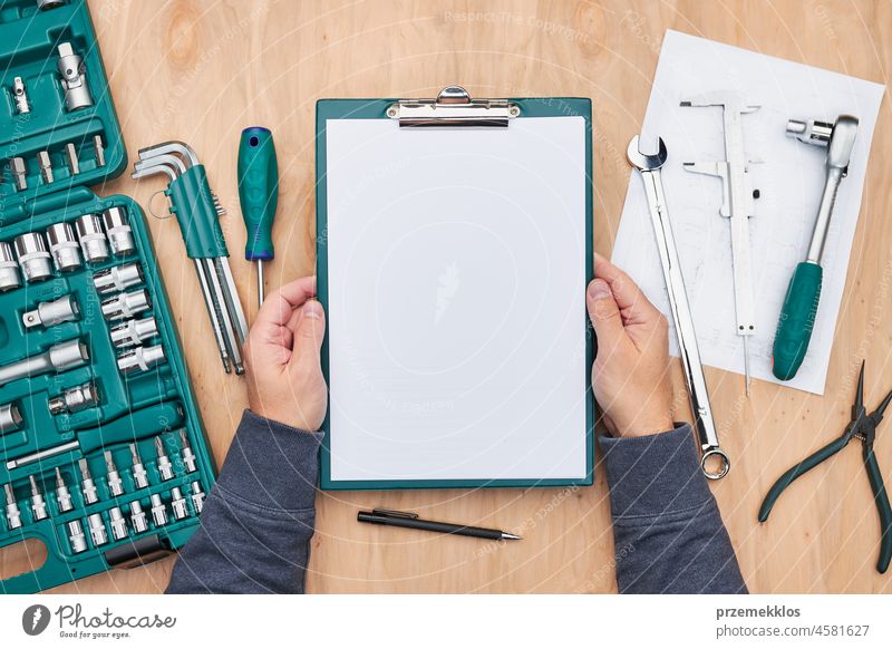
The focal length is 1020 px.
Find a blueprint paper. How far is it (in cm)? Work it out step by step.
Position in the image: (773, 207)
Opposite edges: (746, 50), (756, 378)
Size in pixels = √((756 - 746)² + (378 - 50)²) = 328 px
Actual size ≈ 29.1 cm
Distance from the camera = focal length × actual size / size in pixels = 1020 × 29.1 / 328 = 90.5 cm
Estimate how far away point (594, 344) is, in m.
0.888
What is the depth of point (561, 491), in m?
0.896
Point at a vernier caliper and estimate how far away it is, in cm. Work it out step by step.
Position in the image: (735, 206)
Opposite edges: (724, 93), (748, 394)
Size in pixels = √((748 - 724)² + (394 - 93)²) = 302 px
Actual size ≈ 26.5 cm
Distance from the camera = focal length × actual size / size in pixels = 1020 × 26.5 / 302 = 89.5 cm
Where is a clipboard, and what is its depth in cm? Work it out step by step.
Position in the image: (332, 290)
Opposite edges: (429, 99), (456, 487)
Size in pixels = √((456 - 429)² + (487 - 99)²) = 389 px
Actual size ≈ 33.5 cm
Distance from the camera = focal length × actual size / size in pixels = 1020 × 33.5 / 389 = 87.8 cm
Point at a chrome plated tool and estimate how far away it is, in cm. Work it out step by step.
Position in the image: (679, 306)
Opposite edges: (636, 135), (716, 476)
Size in pixels = √((716 - 636)² + (476 - 135)²) = 350 px
Actual size ≈ 30.8 cm
Distance from the camera = focal length × actual size / size in pixels = 1020 × 30.8 / 350 = 89.8 cm
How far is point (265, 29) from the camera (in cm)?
90.7
